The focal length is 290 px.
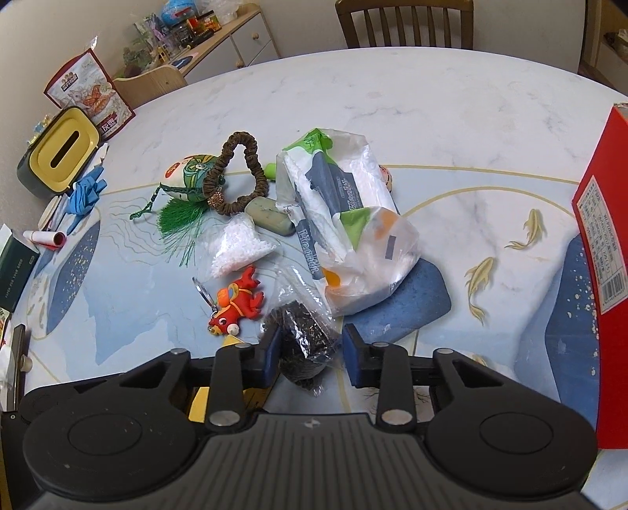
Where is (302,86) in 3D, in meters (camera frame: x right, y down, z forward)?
(-0.012, -0.249, 0.365)

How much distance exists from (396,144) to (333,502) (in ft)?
0.928

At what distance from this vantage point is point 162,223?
0.296 metres

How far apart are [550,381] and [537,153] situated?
0.213 metres

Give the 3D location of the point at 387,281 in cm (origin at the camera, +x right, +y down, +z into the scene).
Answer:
(4.7, 1.1, 17.4)

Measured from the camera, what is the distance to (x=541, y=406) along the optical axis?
49 mm

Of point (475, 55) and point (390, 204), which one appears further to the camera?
point (475, 55)

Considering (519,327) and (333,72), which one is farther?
(333,72)

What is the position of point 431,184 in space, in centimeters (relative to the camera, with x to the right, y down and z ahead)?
(10.2, -6.5, 22.7)

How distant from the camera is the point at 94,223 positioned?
0.361 meters

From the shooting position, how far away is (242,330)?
209mm

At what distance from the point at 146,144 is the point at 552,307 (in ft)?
1.912

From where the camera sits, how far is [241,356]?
0.093 m

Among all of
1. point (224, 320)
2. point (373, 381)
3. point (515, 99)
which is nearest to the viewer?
point (373, 381)

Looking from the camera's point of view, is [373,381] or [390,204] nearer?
[373,381]

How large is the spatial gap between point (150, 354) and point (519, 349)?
0.934ft

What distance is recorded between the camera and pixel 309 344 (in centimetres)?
13.2

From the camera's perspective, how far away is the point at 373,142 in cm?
27.0

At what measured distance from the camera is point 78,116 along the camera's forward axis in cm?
42.9

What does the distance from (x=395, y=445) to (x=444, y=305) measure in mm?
149

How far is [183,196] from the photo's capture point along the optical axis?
26.2cm

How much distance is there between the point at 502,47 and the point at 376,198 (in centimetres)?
114.5

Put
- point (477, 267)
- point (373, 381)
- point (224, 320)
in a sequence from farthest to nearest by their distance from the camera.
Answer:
point (224, 320) > point (477, 267) > point (373, 381)
